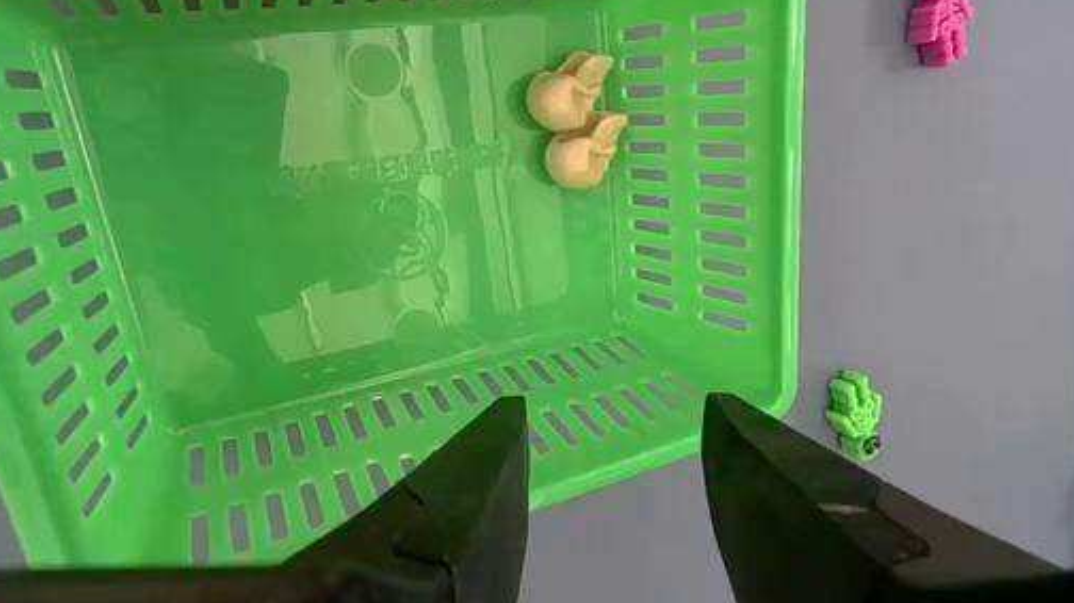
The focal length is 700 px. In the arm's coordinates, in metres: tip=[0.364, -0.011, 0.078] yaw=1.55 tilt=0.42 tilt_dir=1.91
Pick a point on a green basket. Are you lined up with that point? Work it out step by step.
Green basket: at (256, 256)
Where the gripper would land: (464, 331)
Offset right in the picture ≈ -0.049 m
Offset up in the picture ≈ 0.022 m
Picture right, in the arm's axes = (cos(yaw), sin(yaw)) = (cos(1.55), sin(1.55)) = (0.021, 1.000)
Picture up, in the arm's axes = (-sin(yaw), cos(yaw)) = (-1.000, 0.021)
Move = offset right × picture right + offset up × picture up = -0.049 × (0.021, 1.000) + 0.022 × (-1.000, 0.021) = (-0.023, -0.049) m
New position = tip + move = (0.364, -0.011) + (-0.023, -0.049) = (0.341, -0.060) m
Length of the move = √((-0.023)² + (-0.049)²) = 0.054 m
Lined up (within 0.02 m)? 0.054 ≥ 0.02, so no
